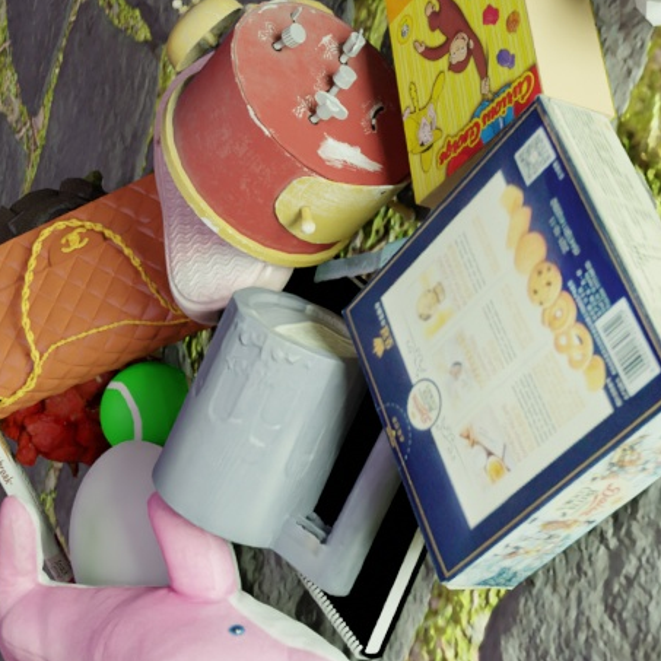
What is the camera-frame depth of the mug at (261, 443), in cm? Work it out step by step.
Edge pixels: (338, 316), (233, 544)
Physical size across the view ≈ 12.2 cm
Size in pixels = √((338 − 233)² + (544 − 316)²) = 251 px
Focal length ≈ 1340 px
Depth = focal length × physical size ÷ size in pixels = 1340 × 12.2 ÷ 251 = 65.1 cm
